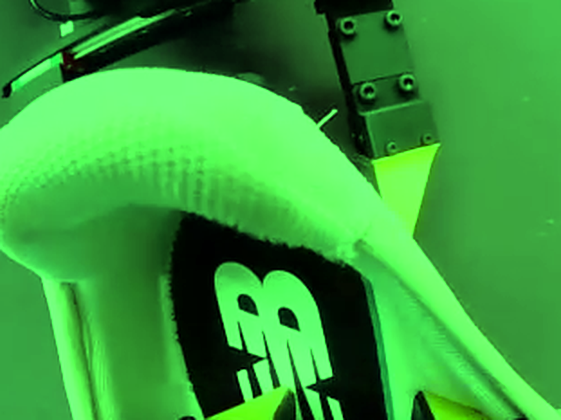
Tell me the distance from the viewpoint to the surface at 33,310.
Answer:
6.2 inches.
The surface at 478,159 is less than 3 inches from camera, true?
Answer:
No.
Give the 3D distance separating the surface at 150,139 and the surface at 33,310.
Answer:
5.7 inches.
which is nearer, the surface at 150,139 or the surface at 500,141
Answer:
The surface at 150,139.
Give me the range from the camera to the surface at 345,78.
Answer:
4.1 inches.
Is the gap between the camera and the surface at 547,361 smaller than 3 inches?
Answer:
No.
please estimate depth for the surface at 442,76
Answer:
5.8 inches.
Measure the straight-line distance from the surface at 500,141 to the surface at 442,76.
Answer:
1.5 inches.
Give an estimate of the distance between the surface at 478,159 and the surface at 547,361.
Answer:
3.7 inches.
